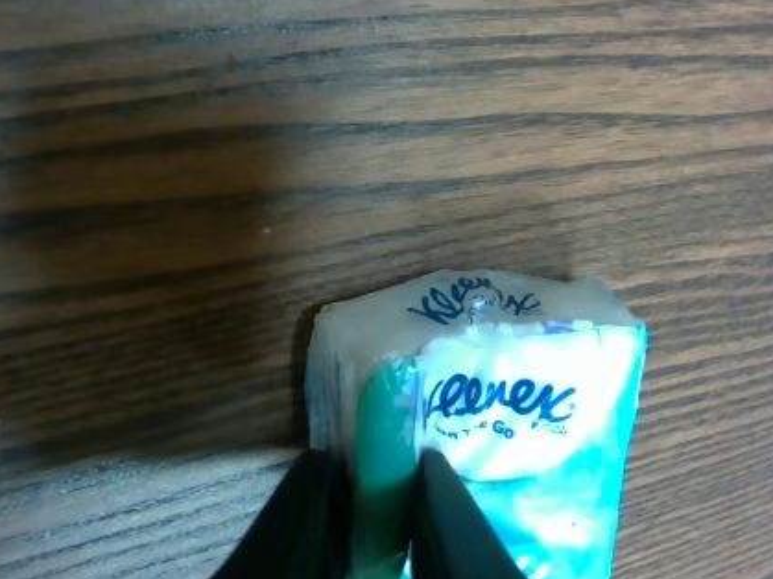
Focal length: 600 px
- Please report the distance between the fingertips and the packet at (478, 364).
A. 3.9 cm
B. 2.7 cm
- B
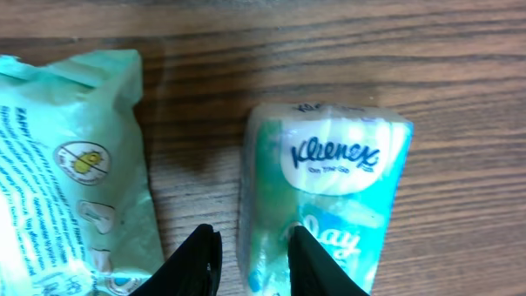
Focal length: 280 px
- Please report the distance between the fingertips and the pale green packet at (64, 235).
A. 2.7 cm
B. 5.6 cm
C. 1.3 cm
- B
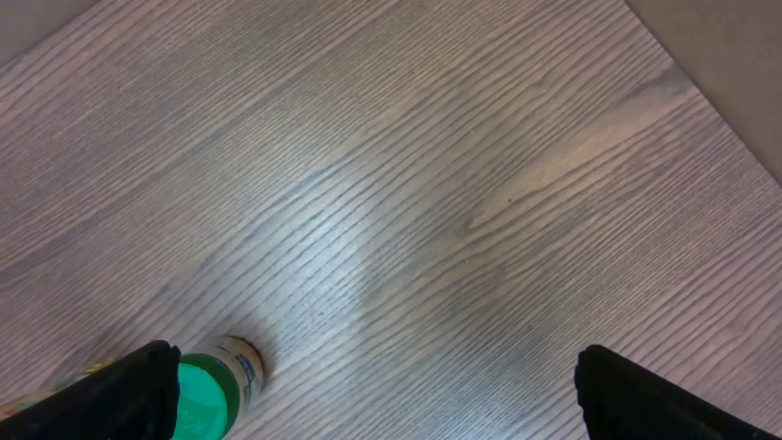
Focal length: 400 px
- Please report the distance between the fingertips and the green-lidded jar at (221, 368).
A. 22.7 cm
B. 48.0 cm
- A
